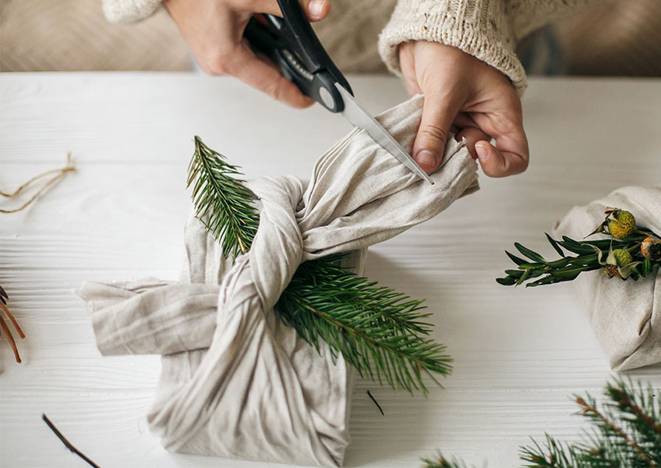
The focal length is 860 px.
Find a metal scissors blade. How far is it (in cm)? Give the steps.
Position in the image: (378, 132)
Edges: (335, 86), (433, 184)
Apparent size = √((433 − 335)² + (184 − 86)²) = 139 px
Physical size ≈ 10.2 cm
Distance = focal length × physical size ÷ apparent size = 860 × 10.2 ÷ 139 = 63.1 cm
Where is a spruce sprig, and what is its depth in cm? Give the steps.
Position in the image: (323, 291)
Edges: (190, 174), (436, 382)
Apparent size = √((436 − 190)² + (382 − 174)²) = 322 px
Physical size ≈ 22.2 cm
Distance = focal length × physical size ÷ apparent size = 860 × 22.2 ÷ 322 = 59.3 cm
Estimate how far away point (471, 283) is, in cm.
69.8
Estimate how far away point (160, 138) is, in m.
0.80
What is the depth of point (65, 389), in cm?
62.6
